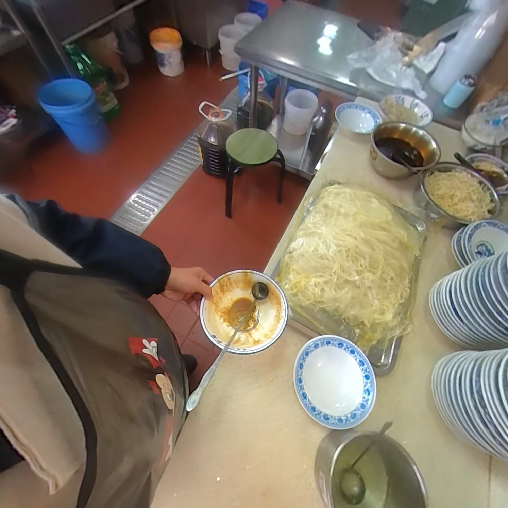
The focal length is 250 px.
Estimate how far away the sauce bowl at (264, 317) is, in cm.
47.8
